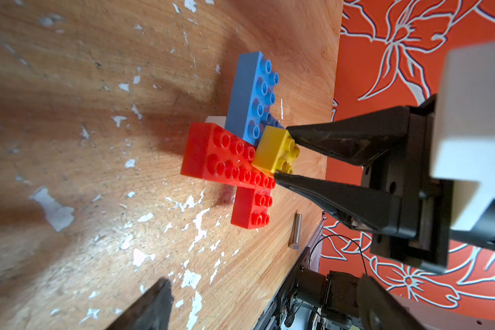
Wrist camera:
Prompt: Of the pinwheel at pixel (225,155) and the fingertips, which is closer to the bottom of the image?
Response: the fingertips

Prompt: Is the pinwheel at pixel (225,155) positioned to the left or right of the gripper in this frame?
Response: left

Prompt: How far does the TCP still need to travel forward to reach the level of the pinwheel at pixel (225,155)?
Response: 5.7 centimeters

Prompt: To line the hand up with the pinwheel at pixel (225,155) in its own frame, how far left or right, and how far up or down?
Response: 2.1 centimeters left, 4.0 centimeters up

